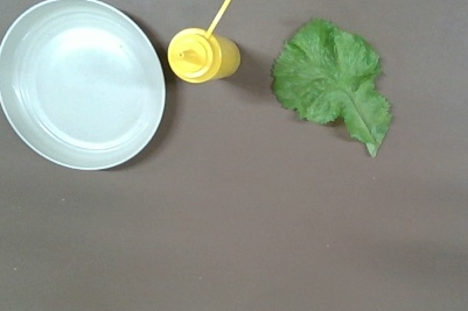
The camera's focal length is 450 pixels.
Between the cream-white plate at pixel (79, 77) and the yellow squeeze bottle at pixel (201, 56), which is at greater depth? cream-white plate
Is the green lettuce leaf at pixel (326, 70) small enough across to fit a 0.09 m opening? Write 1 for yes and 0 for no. 0
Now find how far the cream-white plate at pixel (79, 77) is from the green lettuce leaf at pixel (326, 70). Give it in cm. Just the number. 29
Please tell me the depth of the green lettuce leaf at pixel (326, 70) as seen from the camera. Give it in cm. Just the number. 52
